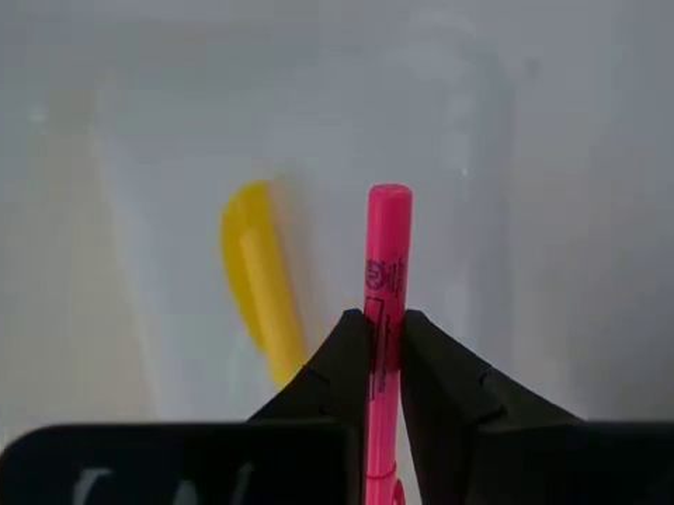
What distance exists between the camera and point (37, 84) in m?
0.131

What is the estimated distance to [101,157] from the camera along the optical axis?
0.442 feet

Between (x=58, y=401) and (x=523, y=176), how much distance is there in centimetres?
17.3

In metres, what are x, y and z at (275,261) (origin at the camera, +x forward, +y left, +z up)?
(0.131, 0.018, -0.003)

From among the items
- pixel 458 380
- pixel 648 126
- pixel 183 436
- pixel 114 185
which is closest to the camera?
pixel 183 436

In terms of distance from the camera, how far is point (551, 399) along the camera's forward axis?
5.52 inches

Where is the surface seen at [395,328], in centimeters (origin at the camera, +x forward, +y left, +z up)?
(9.5, -1.2, -1.6)

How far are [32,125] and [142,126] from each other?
35mm

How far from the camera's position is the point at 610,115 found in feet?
0.381

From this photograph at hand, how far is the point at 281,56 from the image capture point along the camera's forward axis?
0.122 metres

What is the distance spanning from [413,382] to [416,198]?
0.193 ft

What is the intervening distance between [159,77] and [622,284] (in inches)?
5.63

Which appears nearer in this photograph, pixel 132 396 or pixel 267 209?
pixel 267 209

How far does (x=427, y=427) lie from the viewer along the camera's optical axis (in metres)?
0.078

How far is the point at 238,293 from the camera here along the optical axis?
138mm

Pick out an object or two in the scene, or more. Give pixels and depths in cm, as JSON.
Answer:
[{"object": "yellow marker", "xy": [260, 286], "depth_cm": 13.3}, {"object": "white tray", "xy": [566, 183], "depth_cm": 12.2}, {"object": "pink marker", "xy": [386, 253], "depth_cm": 9.2}]

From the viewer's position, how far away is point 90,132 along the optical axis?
133 mm

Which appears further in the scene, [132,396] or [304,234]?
[132,396]
